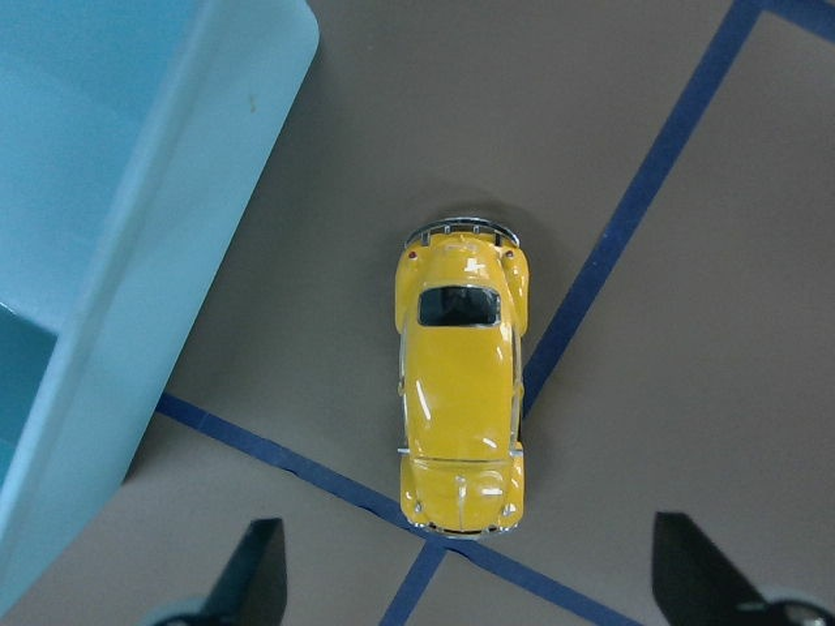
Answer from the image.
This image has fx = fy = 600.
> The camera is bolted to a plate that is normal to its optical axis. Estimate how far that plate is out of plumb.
76°
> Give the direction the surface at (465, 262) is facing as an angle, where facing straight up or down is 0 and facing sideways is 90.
44°
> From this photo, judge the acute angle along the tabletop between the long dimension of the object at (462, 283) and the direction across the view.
89°
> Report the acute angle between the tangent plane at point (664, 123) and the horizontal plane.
0°
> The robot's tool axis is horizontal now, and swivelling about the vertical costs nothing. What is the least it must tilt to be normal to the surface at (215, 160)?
6°
